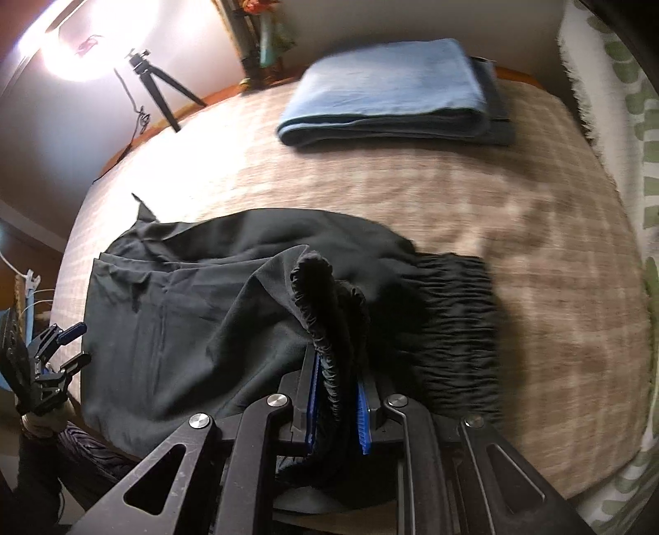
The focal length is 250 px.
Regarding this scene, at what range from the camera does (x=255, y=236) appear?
175 mm

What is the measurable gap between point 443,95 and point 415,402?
0.254m

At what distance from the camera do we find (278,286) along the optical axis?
0.144 metres

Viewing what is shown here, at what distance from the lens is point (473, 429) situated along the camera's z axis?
0.060 meters

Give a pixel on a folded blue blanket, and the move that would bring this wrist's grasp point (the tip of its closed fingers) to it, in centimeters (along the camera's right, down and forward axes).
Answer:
(391,95), offset (5.6, -22.6, 6.9)

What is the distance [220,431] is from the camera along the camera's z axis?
65 millimetres

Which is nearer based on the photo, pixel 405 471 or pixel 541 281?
pixel 405 471

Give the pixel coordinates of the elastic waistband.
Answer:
[325,305]

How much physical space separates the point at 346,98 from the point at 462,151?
0.426 ft

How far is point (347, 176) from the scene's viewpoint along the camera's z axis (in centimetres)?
21.7

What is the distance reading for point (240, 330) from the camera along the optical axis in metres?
0.148

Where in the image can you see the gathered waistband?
[457, 325]

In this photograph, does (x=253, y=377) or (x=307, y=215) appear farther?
(x=307, y=215)

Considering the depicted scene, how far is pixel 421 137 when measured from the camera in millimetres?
207

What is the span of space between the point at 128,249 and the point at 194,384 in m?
0.202

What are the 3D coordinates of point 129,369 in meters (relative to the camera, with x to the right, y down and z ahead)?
(-0.210, 0.087, 0.186)

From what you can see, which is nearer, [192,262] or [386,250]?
[386,250]

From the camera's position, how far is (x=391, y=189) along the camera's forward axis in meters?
0.204

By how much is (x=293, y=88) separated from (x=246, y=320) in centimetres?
33.9

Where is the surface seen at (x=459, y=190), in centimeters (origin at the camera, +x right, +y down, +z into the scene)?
(10.8, -8.2, 19.2)
